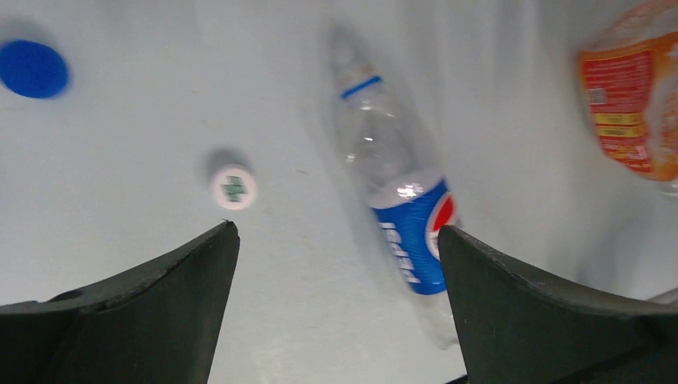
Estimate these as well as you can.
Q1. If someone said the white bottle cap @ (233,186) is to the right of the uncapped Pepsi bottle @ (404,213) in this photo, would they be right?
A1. no

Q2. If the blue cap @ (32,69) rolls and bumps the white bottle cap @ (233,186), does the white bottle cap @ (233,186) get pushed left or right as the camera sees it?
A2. right

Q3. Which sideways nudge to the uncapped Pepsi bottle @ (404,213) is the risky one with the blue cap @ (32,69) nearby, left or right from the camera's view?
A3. left

